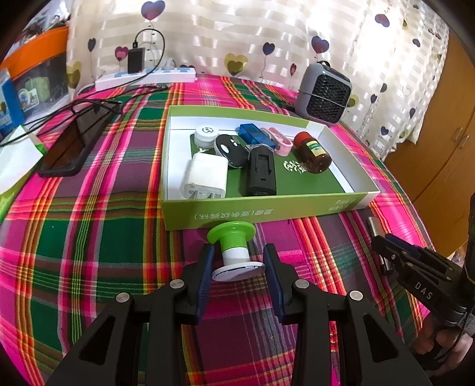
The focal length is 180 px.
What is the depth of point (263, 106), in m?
0.33
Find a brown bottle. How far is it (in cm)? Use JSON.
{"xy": [310, 153], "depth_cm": 20.4}
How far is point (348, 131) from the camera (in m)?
0.41
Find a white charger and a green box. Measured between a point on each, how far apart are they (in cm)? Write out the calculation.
White charger: pixel (205, 180), depth ≈ 14.0 cm
Green box: pixel (266, 208), depth ≈ 13.5 cm
Offset across the image ≈ 5.1 cm
Depth offset = 14.0 − 13.5 = 0.5 cm
Straight-line distance = √(offset across the image² + depth offset²) = √(5.1² + 0.5²) = 5.1 cm
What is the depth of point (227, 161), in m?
0.16
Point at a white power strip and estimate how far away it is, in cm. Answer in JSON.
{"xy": [183, 74], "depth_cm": 33.7}
